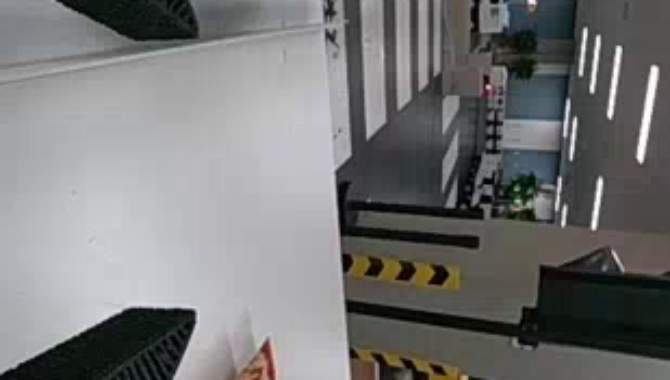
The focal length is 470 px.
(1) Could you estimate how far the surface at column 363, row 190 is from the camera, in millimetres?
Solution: 3504 millimetres.
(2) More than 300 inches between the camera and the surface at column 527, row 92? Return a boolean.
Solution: True
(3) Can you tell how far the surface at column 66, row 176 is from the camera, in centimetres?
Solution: 33.5 centimetres.
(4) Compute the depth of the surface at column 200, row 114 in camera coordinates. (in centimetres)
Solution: 46.6 centimetres.
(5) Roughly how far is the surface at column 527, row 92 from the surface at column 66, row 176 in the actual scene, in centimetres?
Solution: 1518.5 centimetres.
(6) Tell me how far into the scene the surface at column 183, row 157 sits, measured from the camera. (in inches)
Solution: 17.6 inches.
